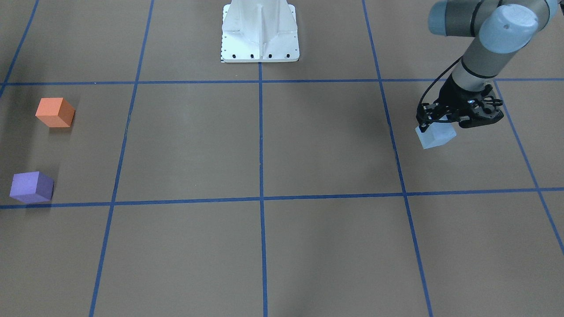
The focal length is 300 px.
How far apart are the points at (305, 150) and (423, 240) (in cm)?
40.1
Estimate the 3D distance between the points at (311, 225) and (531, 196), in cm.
64.8
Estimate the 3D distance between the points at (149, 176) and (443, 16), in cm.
82.5
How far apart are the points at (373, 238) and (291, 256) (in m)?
0.22
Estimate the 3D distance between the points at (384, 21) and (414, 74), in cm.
25.6
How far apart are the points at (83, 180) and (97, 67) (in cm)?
39.6
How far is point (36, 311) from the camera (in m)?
0.70
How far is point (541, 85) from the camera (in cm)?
106.2
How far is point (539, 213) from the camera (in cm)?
85.2
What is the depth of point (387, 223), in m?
0.82
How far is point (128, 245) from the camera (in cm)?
76.6
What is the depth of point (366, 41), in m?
1.09
